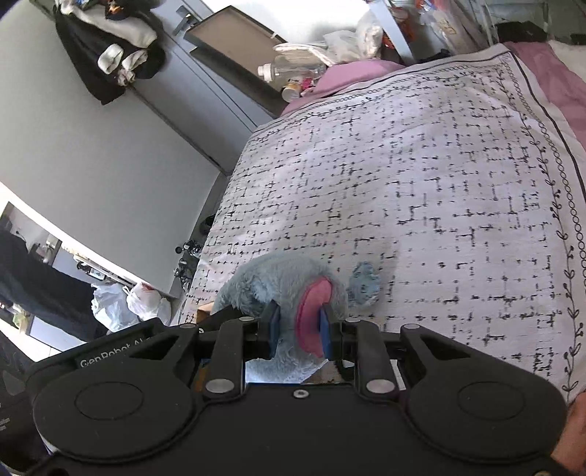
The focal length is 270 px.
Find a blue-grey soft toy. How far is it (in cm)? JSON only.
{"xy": [300, 283], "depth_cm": 13.4}
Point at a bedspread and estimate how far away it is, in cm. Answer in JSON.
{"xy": [440, 172], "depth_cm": 34.7}
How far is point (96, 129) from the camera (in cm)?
108.3
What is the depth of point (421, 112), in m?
0.433
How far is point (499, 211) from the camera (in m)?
0.273
